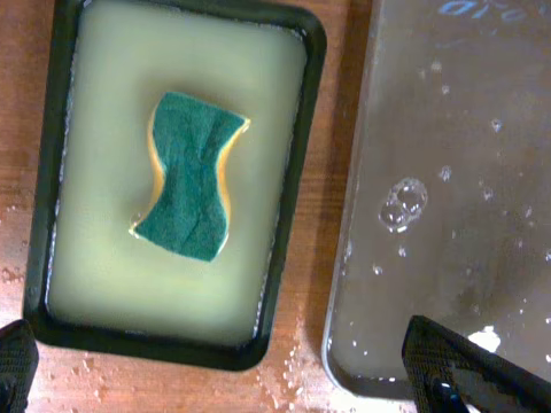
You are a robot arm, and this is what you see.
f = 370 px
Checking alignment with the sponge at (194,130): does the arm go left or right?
Left!

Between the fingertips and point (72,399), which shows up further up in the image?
The fingertips are further up in the image.

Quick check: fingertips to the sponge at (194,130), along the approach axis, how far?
8.0 inches ahead.

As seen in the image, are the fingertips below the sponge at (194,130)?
Yes.

